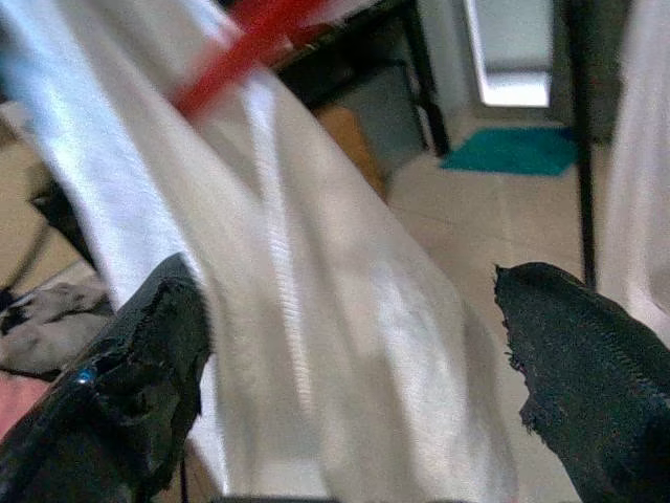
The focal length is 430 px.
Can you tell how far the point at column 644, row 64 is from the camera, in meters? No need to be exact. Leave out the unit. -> 0.51
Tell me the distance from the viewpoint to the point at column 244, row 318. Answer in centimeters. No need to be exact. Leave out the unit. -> 9
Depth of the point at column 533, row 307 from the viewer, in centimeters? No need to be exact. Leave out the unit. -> 9
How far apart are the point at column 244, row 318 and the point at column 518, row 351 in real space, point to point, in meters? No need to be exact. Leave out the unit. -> 0.06
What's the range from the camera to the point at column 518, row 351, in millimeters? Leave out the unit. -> 100
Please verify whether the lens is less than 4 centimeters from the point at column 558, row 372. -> No.
